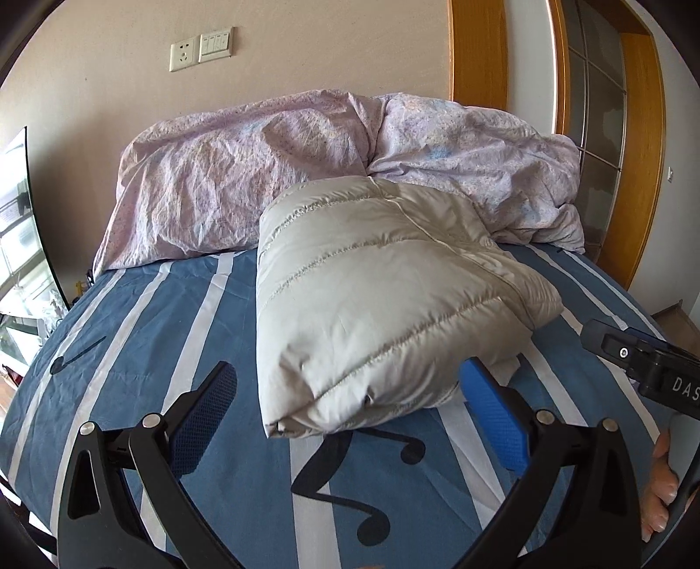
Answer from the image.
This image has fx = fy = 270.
For the log: distance between point (x=352, y=242) and point (x=356, y=516) (cm)?
21.4 centimetres
Please tell me the depth of the folded puffy jacket near (x=372, y=296) as seen from the camera. (in cm)
17.7 centimetres
Where in the image do you see the crumpled lilac duvet, and how far from the camera (in cm)?
(x=271, y=174), 40.8 centimetres
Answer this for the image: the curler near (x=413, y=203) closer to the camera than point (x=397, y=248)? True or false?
I'd need a view that shows the curler, and this one doesn't.
is point (x=242, y=75) closer than 90 centimetres to the camera
True or false?
True
